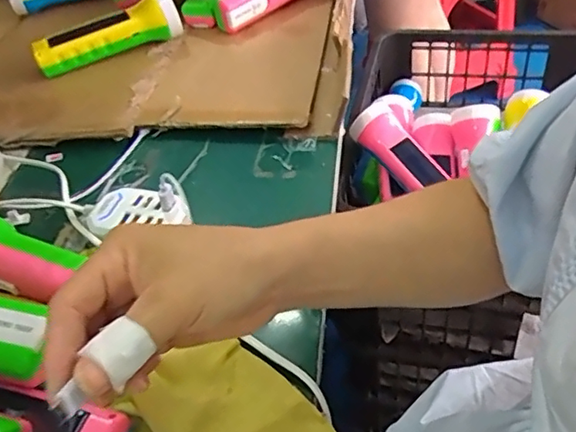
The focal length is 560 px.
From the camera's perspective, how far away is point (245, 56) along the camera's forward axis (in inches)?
24.79

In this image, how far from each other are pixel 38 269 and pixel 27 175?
173mm

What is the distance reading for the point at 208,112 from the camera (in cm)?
56.4

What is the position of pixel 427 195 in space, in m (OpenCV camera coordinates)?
(0.093, -0.014, 0.368)

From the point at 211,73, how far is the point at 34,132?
0.610 feet

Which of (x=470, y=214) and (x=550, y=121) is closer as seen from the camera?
(x=550, y=121)

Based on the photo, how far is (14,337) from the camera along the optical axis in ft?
1.012

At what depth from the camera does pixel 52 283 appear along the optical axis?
383 millimetres

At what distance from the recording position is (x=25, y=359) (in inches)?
11.98

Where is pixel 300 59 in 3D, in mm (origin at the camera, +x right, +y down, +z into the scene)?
(14, -177, 626)

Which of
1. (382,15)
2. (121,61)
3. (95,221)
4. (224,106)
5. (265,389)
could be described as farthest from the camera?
(382,15)

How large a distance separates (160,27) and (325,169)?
29.2cm

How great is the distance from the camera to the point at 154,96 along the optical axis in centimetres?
57.7

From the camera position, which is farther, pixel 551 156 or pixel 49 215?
pixel 49 215

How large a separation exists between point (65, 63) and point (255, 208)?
0.312m

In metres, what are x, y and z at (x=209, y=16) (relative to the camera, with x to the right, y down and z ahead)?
(-0.095, -0.241, 0.678)

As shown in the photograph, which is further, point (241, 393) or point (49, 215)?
point (49, 215)

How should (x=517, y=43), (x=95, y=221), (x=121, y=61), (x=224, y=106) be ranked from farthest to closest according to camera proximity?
(x=517, y=43) > (x=121, y=61) > (x=224, y=106) > (x=95, y=221)

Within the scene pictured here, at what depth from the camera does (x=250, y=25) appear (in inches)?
26.35

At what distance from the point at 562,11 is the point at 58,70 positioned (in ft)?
6.439

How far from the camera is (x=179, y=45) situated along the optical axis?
2.138ft

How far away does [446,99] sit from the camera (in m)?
0.877

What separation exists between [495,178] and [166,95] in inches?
14.35
